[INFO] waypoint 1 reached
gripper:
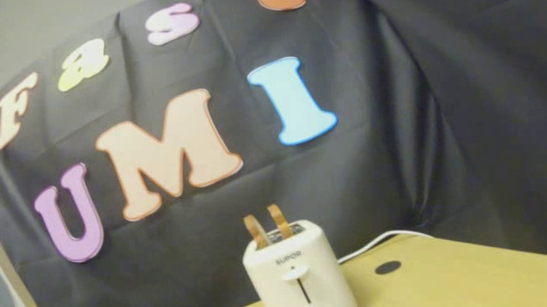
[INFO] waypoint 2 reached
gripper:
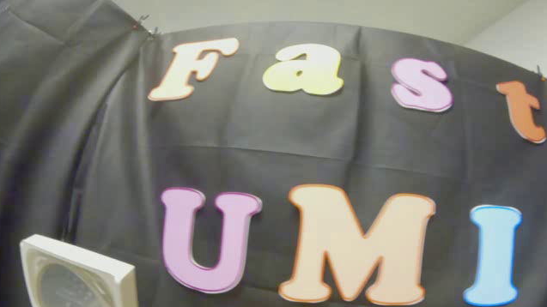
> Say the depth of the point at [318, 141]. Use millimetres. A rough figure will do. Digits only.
711
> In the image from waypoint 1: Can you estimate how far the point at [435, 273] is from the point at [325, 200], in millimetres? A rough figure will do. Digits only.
363
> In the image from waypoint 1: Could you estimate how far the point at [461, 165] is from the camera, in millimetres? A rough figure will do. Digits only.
700
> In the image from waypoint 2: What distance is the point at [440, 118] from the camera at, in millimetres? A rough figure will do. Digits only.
697
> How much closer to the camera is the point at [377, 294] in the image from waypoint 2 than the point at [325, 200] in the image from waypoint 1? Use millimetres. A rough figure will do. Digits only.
156
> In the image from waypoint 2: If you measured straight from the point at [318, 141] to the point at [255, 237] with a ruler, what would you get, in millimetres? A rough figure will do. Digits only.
321
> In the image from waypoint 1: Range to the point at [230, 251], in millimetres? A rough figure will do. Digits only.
690
